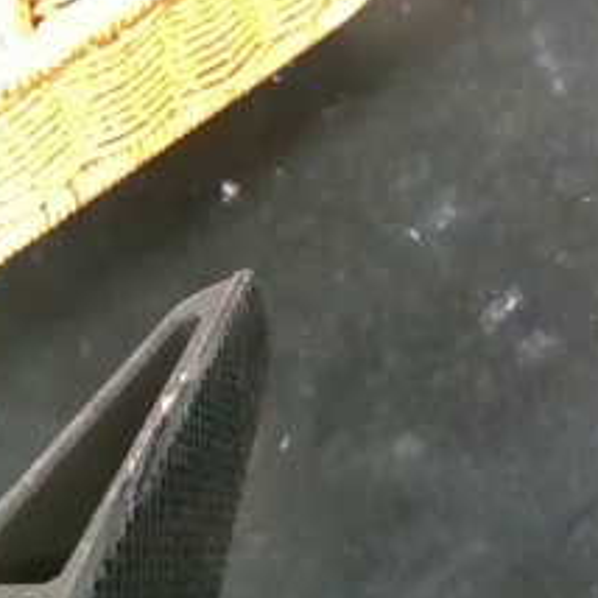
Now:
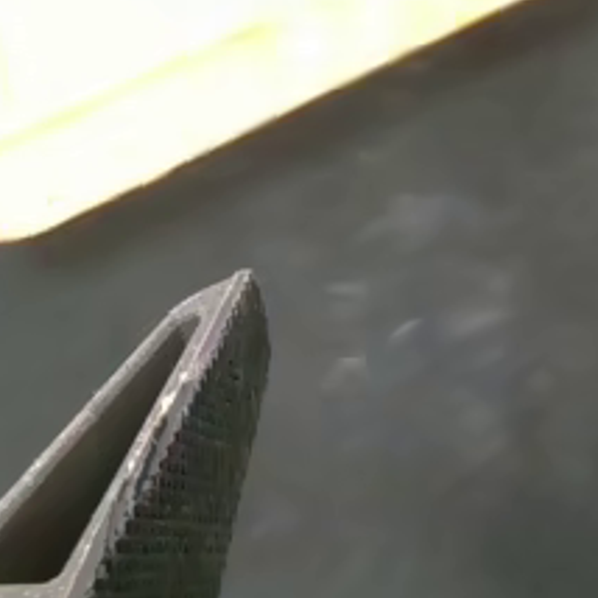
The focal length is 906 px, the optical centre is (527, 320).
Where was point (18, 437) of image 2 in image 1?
out of view
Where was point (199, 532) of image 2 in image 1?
on the gripper
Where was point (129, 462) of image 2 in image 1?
on the gripper
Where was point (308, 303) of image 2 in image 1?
out of view
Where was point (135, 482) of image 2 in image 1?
on the gripper
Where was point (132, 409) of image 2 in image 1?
on the gripper
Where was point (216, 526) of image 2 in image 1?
on the gripper
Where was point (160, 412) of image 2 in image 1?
on the gripper
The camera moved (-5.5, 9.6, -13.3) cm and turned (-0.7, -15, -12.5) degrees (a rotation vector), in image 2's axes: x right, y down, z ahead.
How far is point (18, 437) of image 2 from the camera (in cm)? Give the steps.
In image 1: out of view, so can't triangulate
Depth by eye ≈ 35.6 cm
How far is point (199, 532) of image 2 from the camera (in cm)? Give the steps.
In image 1: it moves with the camera, so can't triangulate
Depth by eye ≈ 9.7 cm
